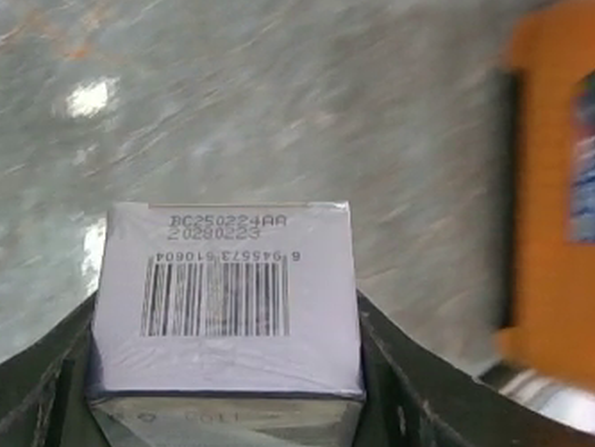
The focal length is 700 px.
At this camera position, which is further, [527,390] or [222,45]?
[527,390]

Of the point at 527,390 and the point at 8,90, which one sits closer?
the point at 8,90

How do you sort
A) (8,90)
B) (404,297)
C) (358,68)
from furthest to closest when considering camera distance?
(404,297) → (358,68) → (8,90)

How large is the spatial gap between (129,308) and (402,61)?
15.91 inches

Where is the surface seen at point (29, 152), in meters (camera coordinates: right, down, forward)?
(-0.107, -0.028, 0.271)

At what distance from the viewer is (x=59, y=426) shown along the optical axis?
8.8 centimetres

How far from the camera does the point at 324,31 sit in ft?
1.353

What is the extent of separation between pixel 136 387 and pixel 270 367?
0.067 ft

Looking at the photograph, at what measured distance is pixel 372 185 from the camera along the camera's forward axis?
0.473 meters

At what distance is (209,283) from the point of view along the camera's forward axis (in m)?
0.115

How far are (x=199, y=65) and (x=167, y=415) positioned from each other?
0.253 meters

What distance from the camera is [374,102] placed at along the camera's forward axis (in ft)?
1.519

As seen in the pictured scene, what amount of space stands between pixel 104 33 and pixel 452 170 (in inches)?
13.34

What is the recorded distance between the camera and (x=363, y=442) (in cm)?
11.0

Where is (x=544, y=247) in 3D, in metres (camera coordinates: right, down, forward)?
(0.209, 0.020, 0.615)

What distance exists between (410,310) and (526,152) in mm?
183

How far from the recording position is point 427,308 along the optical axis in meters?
0.554

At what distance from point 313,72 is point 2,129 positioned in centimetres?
19.9

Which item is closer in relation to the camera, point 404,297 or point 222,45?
point 222,45

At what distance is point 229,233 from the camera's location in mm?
121

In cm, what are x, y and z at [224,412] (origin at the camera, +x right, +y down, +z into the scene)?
(-1.2, 2.9, 10.9)

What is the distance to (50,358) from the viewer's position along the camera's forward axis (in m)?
0.098

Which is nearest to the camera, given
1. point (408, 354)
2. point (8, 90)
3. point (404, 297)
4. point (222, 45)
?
point (408, 354)
